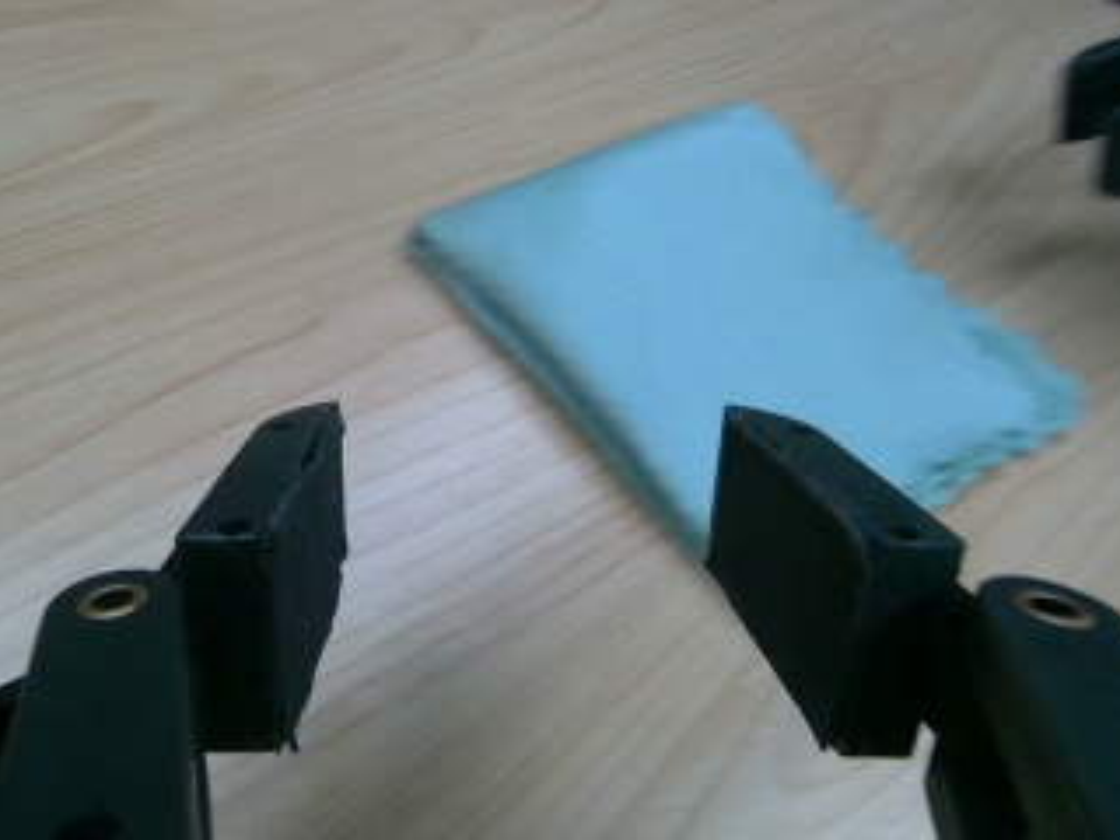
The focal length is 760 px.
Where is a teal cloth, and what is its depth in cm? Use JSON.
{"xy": [673, 274], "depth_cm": 20.0}
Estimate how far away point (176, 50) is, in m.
0.231
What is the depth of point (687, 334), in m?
0.189
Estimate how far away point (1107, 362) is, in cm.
21.0
